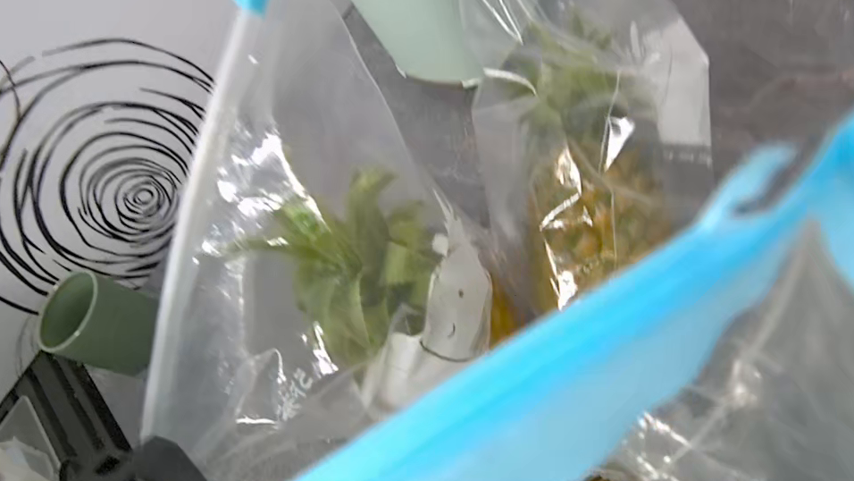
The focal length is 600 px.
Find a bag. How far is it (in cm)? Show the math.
Pixel: (595, 92)
Opposite edges: (476, 94), (706, 69)
Span in the image = sqrt((706 - 476)^2 + (94 - 69)^2) = 231 px
Actual span ≈ 14.3 cm
Distance from the camera = focal length * actual span / span in the image = 600 * 14.3 / 231 = 37.1 cm
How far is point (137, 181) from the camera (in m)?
0.685
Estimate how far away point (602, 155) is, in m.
0.353
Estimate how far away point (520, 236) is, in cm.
38.5
